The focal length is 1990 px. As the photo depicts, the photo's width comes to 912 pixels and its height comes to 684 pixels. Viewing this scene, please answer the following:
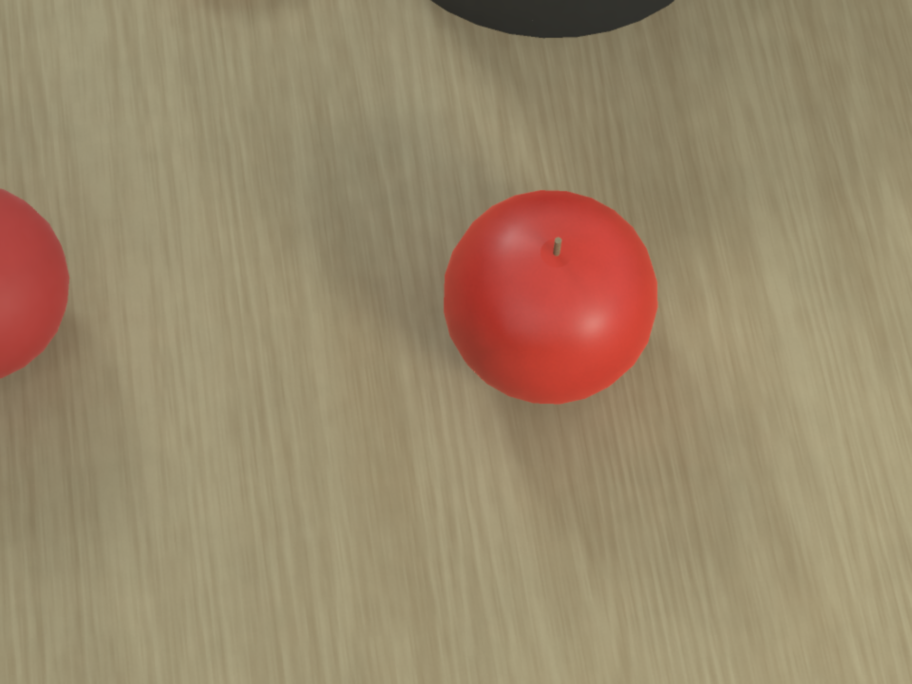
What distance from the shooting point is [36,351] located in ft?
2.455

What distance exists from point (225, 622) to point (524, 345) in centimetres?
15.2

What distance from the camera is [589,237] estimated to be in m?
0.723

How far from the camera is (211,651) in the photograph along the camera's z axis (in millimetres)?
733

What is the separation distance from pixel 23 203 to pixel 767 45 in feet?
1.045

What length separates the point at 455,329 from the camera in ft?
2.421

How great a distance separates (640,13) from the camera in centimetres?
84.1

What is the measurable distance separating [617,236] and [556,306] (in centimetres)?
3.8

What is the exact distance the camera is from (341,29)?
0.842 m

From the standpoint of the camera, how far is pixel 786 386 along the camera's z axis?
779mm

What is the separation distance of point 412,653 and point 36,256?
20.2 cm

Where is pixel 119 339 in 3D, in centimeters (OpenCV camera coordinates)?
(-13.3, -0.1, 78.2)

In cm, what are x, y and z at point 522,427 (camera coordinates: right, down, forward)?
(2.6, 3.3, 77.0)

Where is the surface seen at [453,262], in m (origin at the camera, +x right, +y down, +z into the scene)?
(-0.001, -0.030, 0.739)

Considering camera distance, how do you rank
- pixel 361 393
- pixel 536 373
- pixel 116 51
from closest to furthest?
pixel 536 373 → pixel 361 393 → pixel 116 51

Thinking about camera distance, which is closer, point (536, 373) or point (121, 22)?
point (536, 373)

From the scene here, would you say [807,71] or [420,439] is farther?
[807,71]

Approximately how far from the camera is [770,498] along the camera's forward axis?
0.760 m

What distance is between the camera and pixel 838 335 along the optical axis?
0.788 meters

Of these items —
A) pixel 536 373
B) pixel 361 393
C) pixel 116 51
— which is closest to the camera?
pixel 536 373

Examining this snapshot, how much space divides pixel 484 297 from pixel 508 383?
0.114 ft

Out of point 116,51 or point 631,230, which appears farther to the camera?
point 116,51

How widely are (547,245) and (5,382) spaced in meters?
0.222
